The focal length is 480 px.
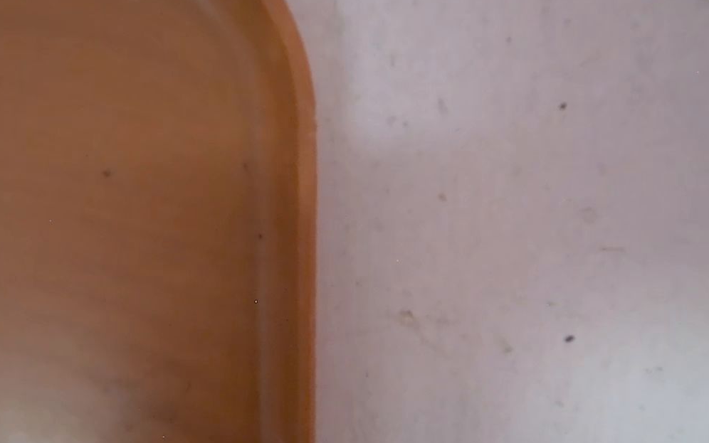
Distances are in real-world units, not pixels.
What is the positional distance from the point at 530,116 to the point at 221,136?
6.0 cm

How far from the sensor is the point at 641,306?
110mm

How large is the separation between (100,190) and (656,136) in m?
0.108

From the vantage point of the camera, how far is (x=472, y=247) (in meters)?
0.100

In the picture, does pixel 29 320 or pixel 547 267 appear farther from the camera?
pixel 547 267

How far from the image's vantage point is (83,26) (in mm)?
76

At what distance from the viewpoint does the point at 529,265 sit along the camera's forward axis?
10.3cm

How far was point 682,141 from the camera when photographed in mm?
107

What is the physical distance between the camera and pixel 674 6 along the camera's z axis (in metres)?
0.104

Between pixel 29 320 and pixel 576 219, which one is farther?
pixel 576 219

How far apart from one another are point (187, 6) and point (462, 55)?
5.0 centimetres

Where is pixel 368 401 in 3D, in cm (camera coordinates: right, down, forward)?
(0.2, 3.6, 9.9)

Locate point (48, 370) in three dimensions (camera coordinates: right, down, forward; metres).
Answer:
(-0.057, 0.026, 0.081)

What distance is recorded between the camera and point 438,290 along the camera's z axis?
99 mm

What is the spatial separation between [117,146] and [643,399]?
0.120 m

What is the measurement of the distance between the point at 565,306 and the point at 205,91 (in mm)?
83

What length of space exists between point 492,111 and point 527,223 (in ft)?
0.073

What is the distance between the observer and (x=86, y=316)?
3.24 inches

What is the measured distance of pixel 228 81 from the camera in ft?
0.274

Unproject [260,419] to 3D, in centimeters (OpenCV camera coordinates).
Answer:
(-1.9, 3.8, 9.2)
